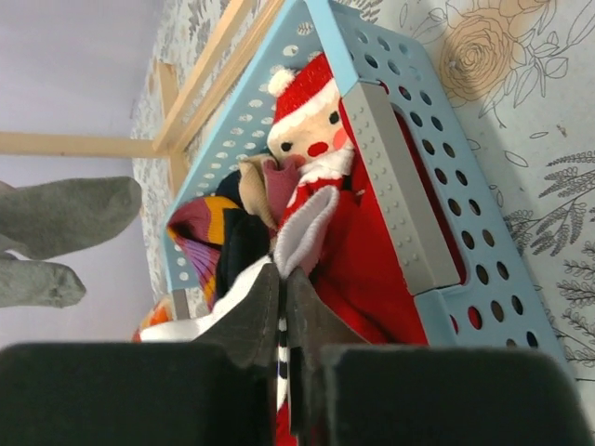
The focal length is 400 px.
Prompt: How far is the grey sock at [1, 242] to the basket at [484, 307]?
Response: approx. 375 mm

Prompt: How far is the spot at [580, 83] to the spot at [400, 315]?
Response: approx. 118 mm

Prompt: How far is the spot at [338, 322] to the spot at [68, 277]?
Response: approx. 301 mm

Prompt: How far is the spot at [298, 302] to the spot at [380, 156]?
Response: approx. 64 mm

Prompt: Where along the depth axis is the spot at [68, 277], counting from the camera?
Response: approx. 319 mm

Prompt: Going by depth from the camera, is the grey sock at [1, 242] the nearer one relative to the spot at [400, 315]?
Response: no

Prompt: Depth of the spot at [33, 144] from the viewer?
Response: approx. 489 mm

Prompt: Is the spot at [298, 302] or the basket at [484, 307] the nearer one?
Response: the spot at [298, 302]

